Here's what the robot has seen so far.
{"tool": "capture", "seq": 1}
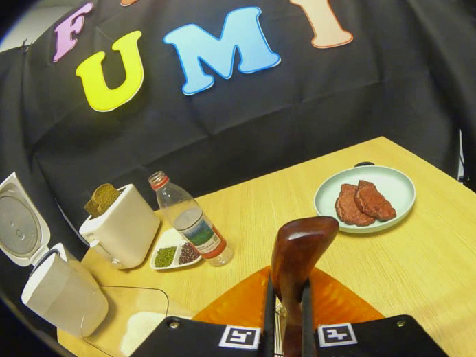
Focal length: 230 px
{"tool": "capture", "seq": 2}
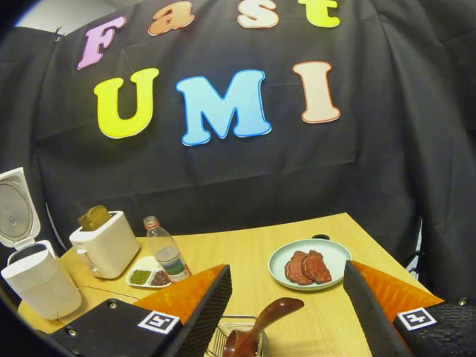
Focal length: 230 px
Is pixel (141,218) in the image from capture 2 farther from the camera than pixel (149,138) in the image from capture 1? yes
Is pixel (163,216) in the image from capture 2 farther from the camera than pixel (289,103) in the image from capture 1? yes
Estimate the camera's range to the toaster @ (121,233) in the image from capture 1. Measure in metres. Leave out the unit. 0.484
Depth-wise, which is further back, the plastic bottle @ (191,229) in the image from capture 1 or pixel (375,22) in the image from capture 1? pixel (375,22) in the image from capture 1
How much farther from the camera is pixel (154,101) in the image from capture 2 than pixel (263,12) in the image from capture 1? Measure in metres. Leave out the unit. 0.273
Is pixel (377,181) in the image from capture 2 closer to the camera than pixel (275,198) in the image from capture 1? no
